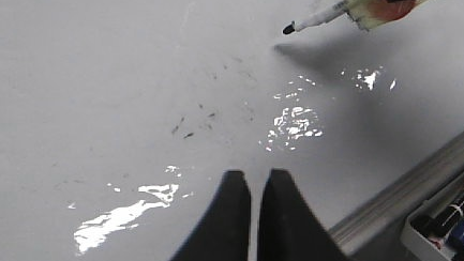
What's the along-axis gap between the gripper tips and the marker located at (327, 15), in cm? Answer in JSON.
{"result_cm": 18.8}

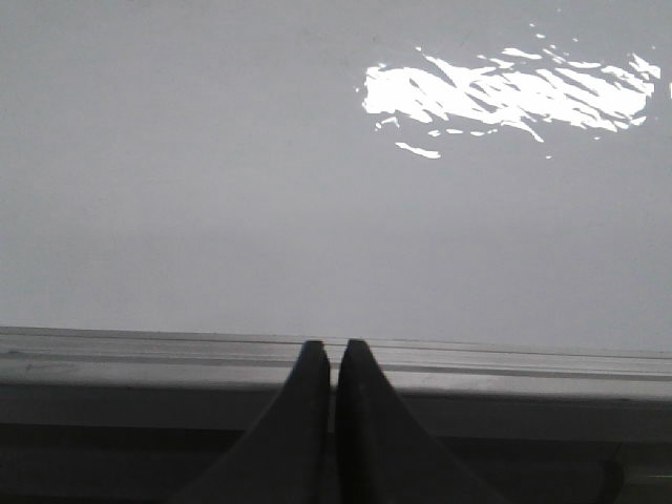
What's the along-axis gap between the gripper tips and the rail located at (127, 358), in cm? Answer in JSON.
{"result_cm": 5.3}

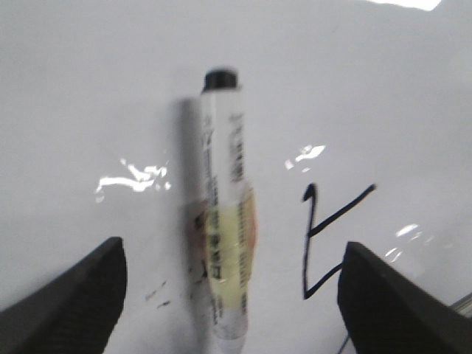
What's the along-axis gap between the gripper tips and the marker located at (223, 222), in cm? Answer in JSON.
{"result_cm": 2.3}

